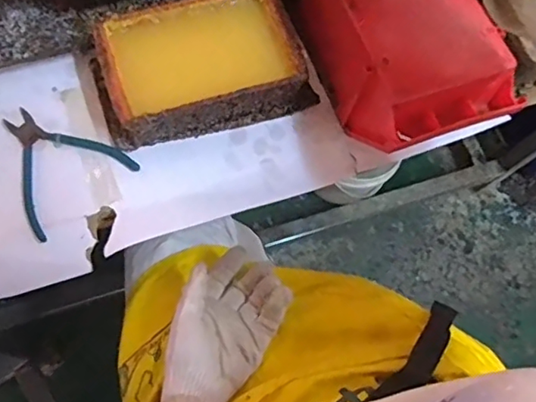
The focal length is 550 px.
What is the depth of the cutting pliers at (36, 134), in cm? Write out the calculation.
Edge pixels: (36, 240), (138, 163)
Real size across the line of sight ≈ 13.7 cm
Apparent size = √((138 − 36)² + (240 − 163)²) = 128 px
Depth = focal length × real size ÷ apparent size = 550 × 13.7 ÷ 128 = 58.9 cm
